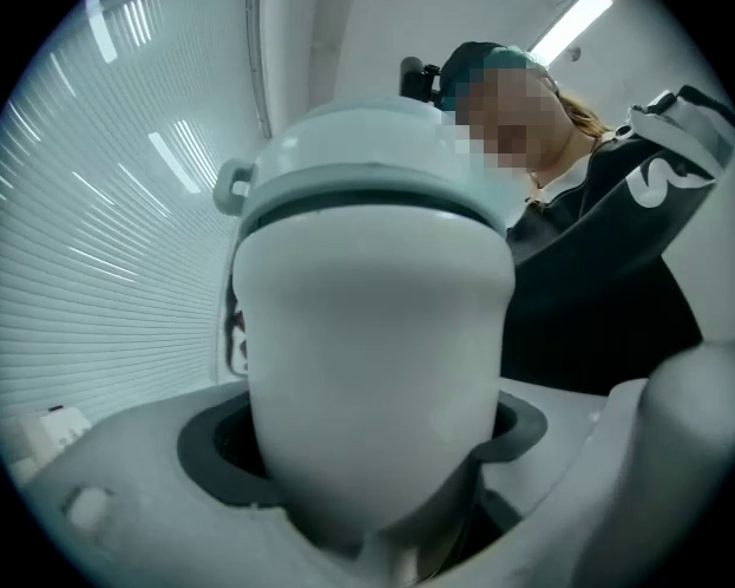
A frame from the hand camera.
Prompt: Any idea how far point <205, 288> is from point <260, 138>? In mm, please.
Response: About 1003 mm.

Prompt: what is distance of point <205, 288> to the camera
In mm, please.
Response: About 636 mm from the camera.

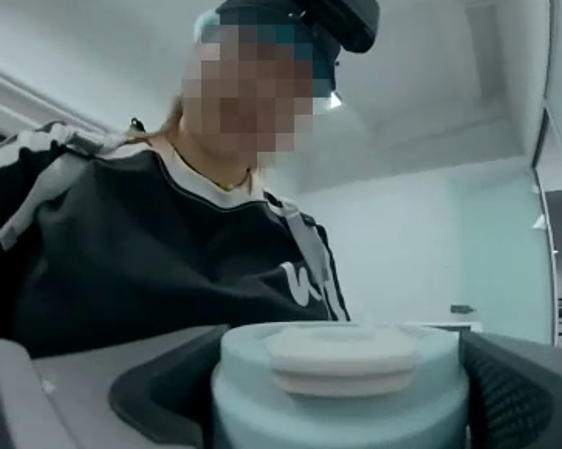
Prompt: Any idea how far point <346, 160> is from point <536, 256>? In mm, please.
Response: About 2355 mm.

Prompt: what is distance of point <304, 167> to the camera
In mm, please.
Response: About 3351 mm from the camera.

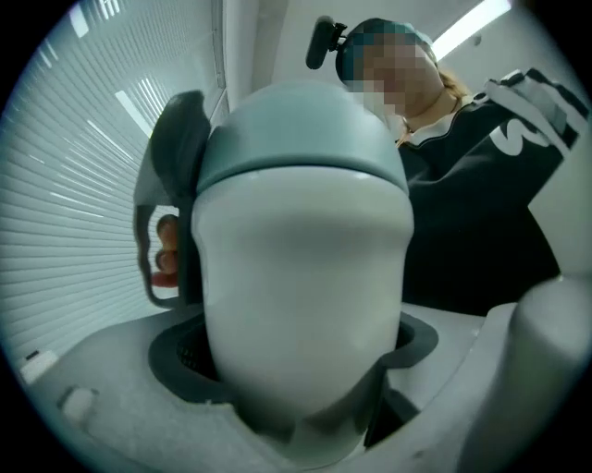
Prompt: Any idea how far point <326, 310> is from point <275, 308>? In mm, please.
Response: About 20 mm.

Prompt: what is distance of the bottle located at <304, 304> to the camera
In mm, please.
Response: About 49 mm from the camera.

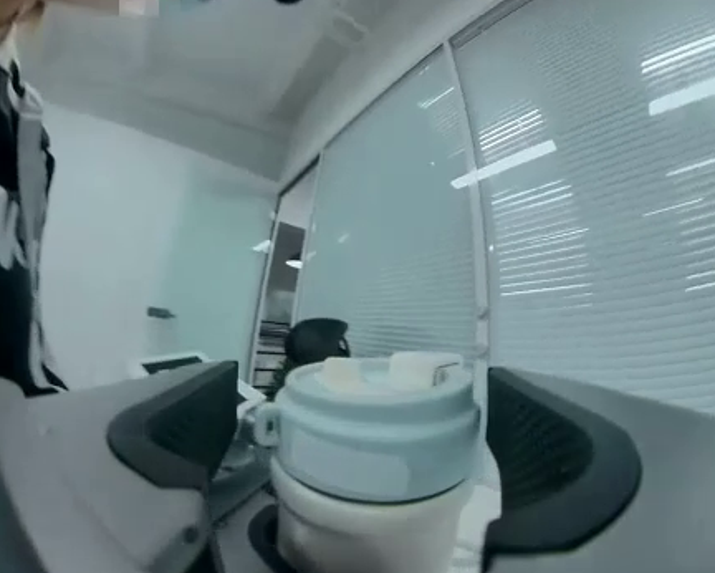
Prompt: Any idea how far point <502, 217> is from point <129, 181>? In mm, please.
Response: About 2420 mm.

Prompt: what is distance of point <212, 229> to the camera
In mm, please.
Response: About 1907 mm from the camera.

